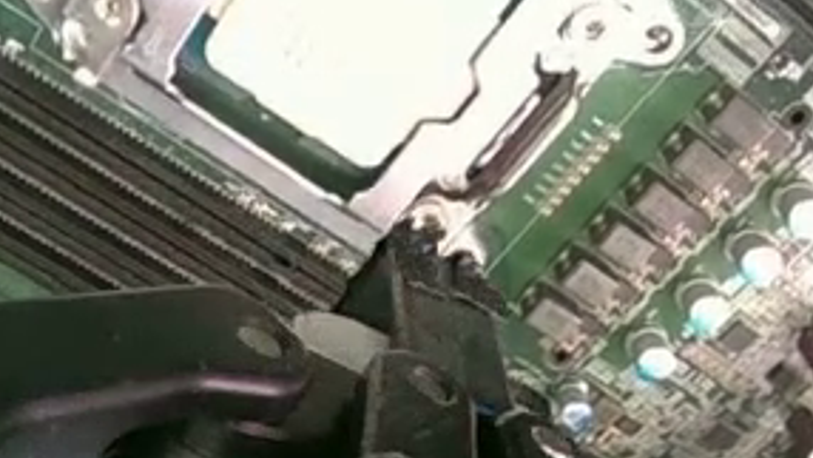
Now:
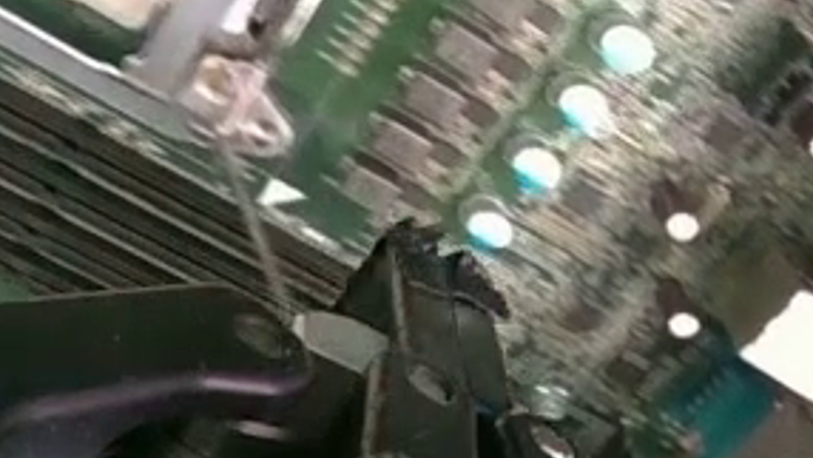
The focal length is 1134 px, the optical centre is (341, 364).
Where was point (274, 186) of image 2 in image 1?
hidden
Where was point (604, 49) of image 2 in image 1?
[789, 216]
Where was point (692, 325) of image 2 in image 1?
out of view
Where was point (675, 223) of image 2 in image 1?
out of view
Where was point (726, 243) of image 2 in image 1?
out of view
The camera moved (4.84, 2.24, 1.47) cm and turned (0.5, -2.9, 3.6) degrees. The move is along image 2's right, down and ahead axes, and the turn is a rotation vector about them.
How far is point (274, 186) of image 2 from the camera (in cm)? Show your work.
In image 1: hidden, so can't triangulate
Depth by eye ≈ 21.7 cm
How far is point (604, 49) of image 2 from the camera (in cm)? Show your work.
In image 1: (789, 216)
Lens distortion: small
With the camera's turn undone = (789, 216) rotated by (-0.5, 2.9, -3.6) degrees = (846, 193)
Parallax in x = 846 - 604 = 242 px
Pixels from centre = 846 - 341 = 505 px
Depth = (focal length × move right - pixels from centre × move ahead) / parallax = (1134 × 4.84 - 505 × 1.47) / 242 = (5488.56 - 742.35) / 242 = 4746.21 / 242 = 19.6 cm
